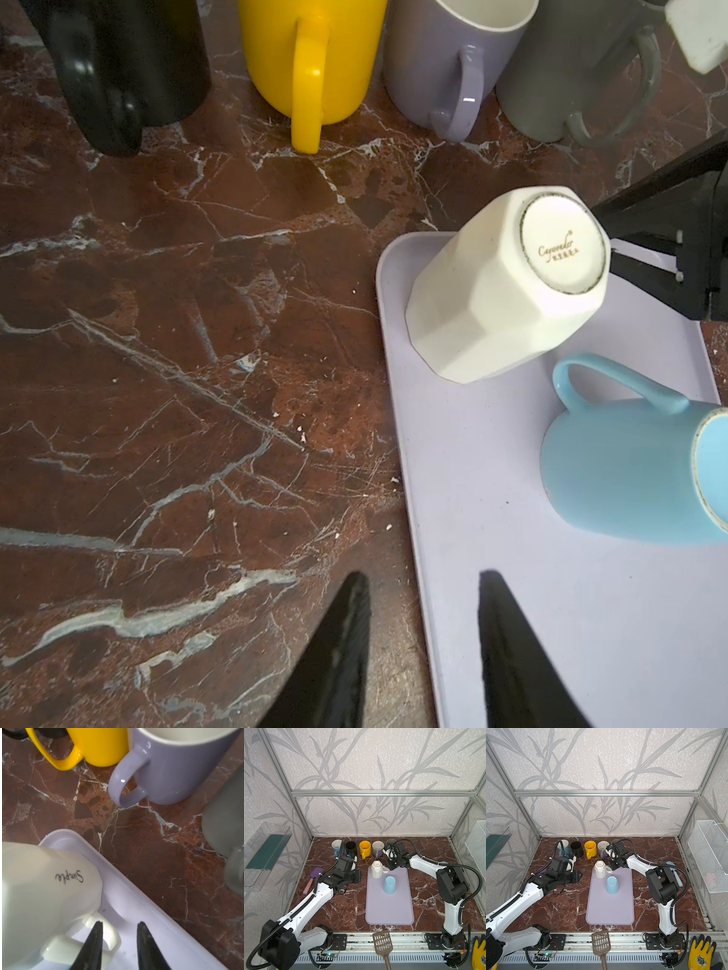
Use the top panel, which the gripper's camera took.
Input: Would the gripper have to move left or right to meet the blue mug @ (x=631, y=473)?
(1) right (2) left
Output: (1)
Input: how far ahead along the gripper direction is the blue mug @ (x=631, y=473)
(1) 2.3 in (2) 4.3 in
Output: (2)
